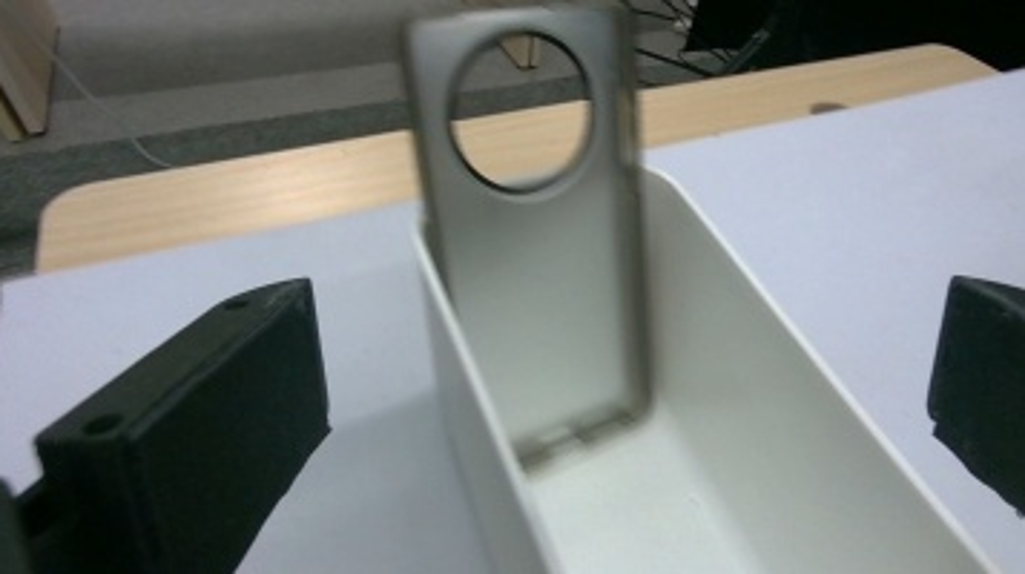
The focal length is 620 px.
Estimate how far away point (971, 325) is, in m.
0.083
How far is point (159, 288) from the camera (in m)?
0.285
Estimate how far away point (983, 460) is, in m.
0.082
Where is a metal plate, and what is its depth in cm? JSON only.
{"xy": [532, 242], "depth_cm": 21.5}
